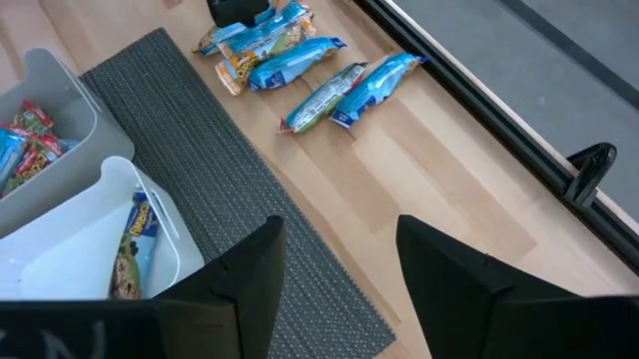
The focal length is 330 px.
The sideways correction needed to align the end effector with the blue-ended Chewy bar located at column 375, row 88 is 5.6 centimetres to the right.
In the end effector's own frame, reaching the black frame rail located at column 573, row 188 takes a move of 24.8 centimetres to the right, 7.0 centimetres down and 20.6 centimetres forward.
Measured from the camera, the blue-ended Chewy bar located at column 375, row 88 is 37.3 centimetres away.
